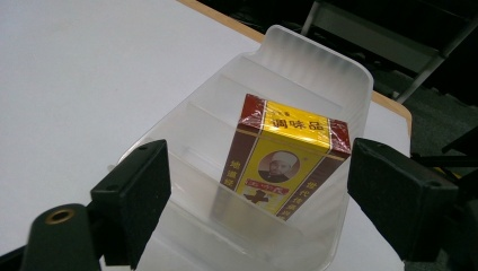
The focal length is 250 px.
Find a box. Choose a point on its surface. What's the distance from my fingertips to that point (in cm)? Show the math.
Where the fingertips would meet: at (257, 149), depth: about 11.2 cm
Box: at (289, 150), depth: about 13.0 cm
Ahead = object depth - fingertip depth = 13.0 - 11.2 = 1.8 cm
Right of the fingertips: about 1.8 cm
Down from the fingertips: about 0.2 cm
Distance = sqrt(ahead^2 + right^2 + down^2) = sqrt(1.8^2 + 1.8^2 + 0.2^2) = 2.6 cm
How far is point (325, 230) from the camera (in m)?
0.14
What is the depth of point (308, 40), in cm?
27.3
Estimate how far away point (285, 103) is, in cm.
28.3
